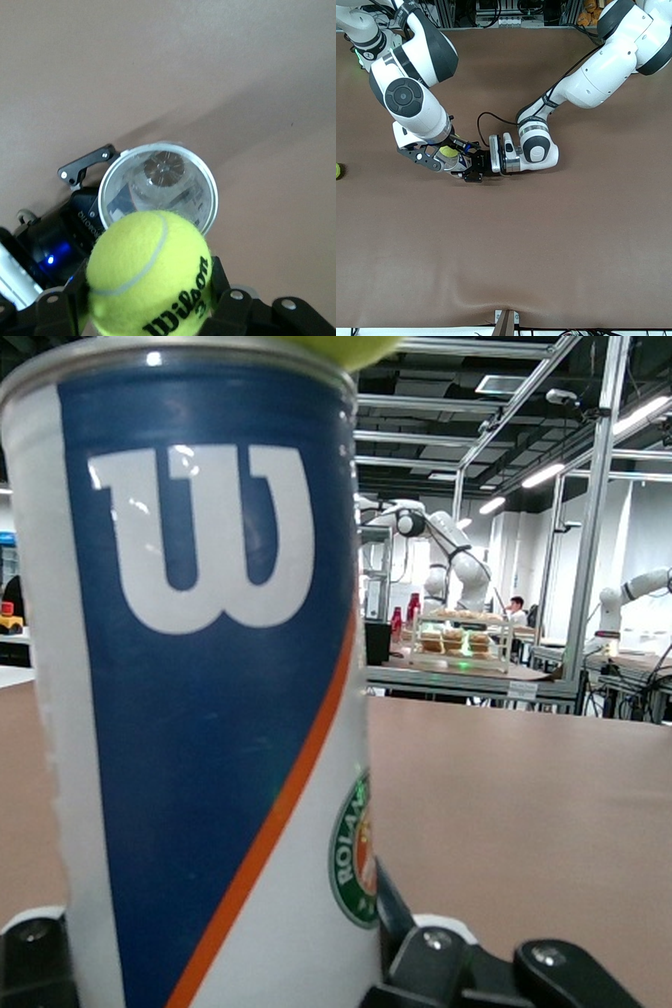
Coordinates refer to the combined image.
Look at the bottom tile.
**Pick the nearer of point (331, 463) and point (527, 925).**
Point (331, 463).

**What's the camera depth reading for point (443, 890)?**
About 14.9 inches from the camera.

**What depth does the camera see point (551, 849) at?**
Depth: 18.4 inches.

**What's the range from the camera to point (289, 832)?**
Around 3.9 inches.

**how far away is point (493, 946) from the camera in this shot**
Somewhere near 12.7 inches.

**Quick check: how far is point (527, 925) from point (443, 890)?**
Roughly 2.1 inches.

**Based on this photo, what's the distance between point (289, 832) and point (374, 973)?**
Somewhere around 1.5 inches.

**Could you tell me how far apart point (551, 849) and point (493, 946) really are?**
The distance is about 6.6 inches.

